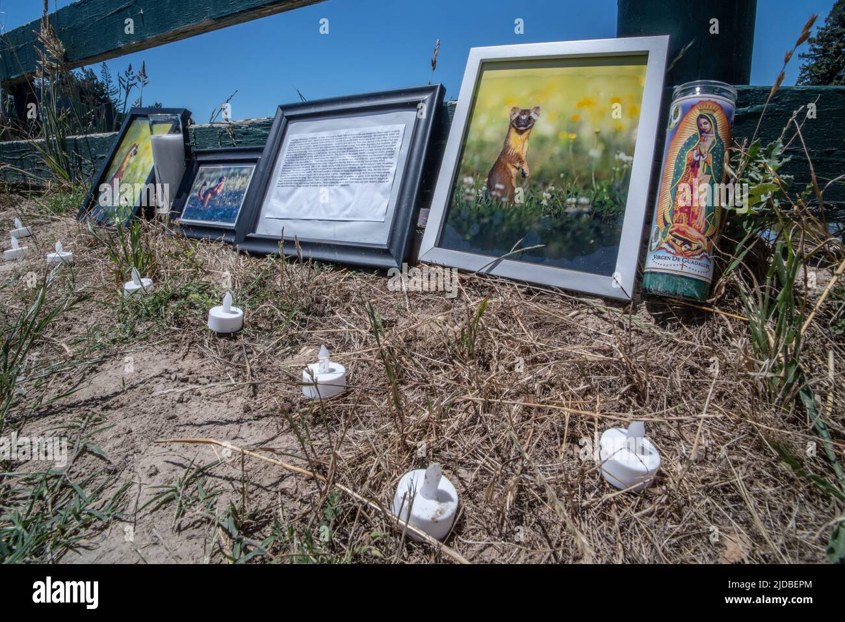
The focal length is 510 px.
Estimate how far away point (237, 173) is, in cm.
69.6
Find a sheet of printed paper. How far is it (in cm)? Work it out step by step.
Pixel: (335, 175)
Endpoints: (264, 200), (398, 153)
Apparent size = sqrt((398 - 264)^2 + (200 - 153)^2) = 142 px
Physical size ≈ 16.3 cm
Distance from the camera = focal length * physical size / apparent size = 510 * 16.3 / 142 = 58.5 cm
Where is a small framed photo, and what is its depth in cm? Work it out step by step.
Pixel: (549, 163)
Endpoints: (498, 275), (610, 39)
Apparent size = sqrt((610 - 498)^2 + (275 - 39)^2) = 261 px
Physical size ≈ 24.6 cm
Distance from the camera = focal length * physical size / apparent size = 510 * 24.6 / 261 = 48.1 cm
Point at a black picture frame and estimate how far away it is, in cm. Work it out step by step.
Pixel: (403, 196)
Endpoints: (249, 253), (444, 90)
Apparent size = sqrt((444 - 249)^2 + (253 - 90)^2) = 254 px
Physical size ≈ 27.5 cm
Distance from the camera = focal length * physical size / apparent size = 510 * 27.5 / 254 = 55.2 cm
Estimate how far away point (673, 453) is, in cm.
30.7
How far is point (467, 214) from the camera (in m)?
0.52
